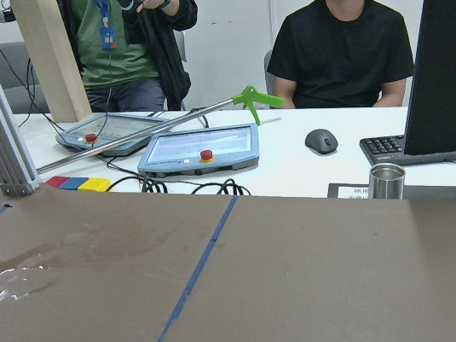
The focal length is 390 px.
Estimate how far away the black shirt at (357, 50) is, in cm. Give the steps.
Real size ≈ 49.6 cm
Edges: (272, 53), (410, 49)
Size in the image = √((410 − 272)² + (53 − 49)²) = 138 px
Distance from the camera = focal length × real size ÷ size in the image = 390 × 49.6 ÷ 138 = 140.2 cm
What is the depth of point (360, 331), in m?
0.404
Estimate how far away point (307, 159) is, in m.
0.969
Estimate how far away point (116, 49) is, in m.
1.600
